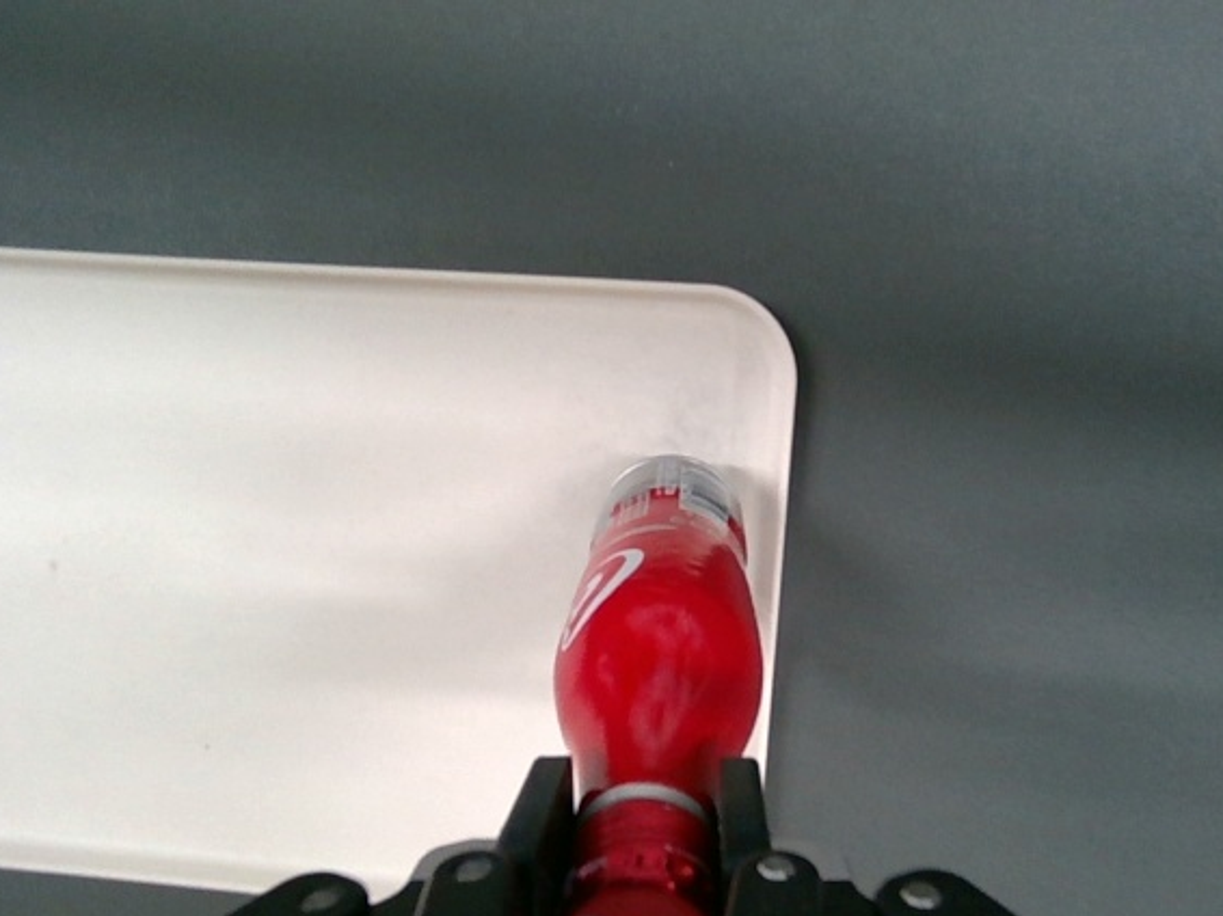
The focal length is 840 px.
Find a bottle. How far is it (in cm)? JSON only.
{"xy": [655, 649], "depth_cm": 17.7}
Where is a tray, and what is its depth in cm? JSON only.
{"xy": [310, 562], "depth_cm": 34.4}
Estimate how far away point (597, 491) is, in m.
0.33
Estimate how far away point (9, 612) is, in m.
0.36
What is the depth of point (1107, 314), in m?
0.31
